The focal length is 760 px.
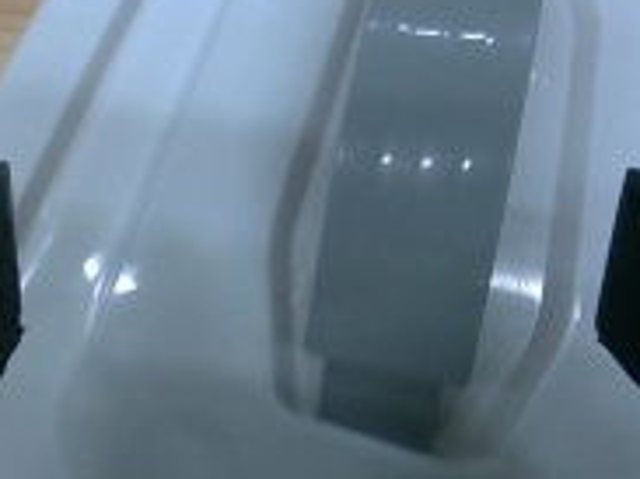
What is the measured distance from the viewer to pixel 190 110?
0.506 ft

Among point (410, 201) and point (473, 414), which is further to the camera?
point (473, 414)

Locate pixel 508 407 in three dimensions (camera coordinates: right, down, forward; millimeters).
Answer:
(32, 28, 138)

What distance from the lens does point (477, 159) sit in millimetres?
108

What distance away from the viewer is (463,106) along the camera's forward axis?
110 millimetres

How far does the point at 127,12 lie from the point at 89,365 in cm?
7.9

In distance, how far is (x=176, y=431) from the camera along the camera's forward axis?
0.128 meters

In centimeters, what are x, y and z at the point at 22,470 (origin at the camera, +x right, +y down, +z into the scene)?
(-4.8, 3.7, 12.2)

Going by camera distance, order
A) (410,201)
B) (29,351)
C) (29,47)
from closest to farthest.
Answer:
(410,201), (29,351), (29,47)

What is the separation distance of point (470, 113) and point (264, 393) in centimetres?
5.9

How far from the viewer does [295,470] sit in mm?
128

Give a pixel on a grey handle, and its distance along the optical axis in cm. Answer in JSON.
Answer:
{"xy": [428, 145], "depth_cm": 10.9}

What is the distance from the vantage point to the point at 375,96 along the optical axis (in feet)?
0.361

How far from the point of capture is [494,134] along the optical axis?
0.357 feet

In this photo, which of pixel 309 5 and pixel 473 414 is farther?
pixel 309 5

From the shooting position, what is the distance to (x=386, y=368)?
0.375 ft

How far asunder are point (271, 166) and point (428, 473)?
6.3cm
